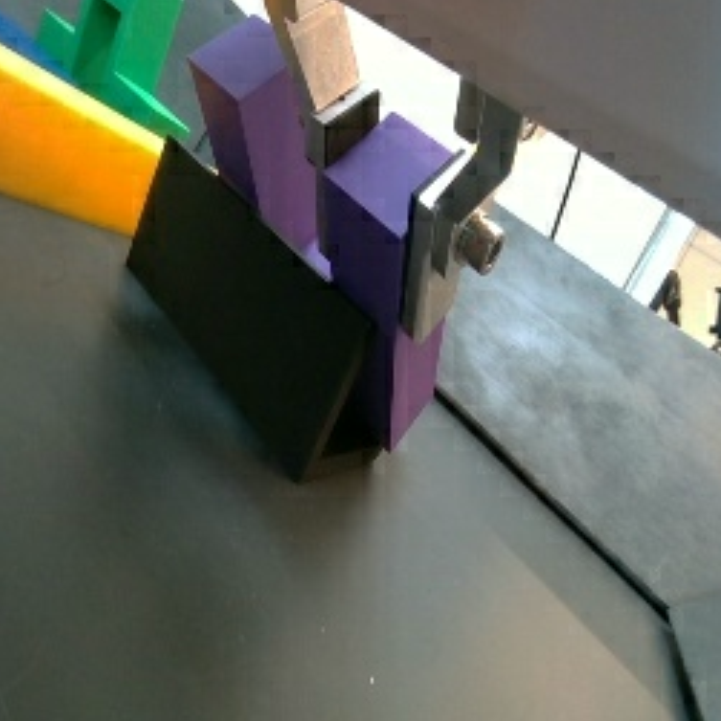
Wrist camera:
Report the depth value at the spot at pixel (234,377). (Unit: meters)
0.169
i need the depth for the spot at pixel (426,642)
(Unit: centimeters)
13.1
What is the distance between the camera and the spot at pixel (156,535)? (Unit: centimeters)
10.1
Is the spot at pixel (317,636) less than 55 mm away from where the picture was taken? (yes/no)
No.
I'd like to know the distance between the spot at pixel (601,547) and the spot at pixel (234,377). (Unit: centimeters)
27.7
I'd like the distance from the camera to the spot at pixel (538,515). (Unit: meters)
0.301
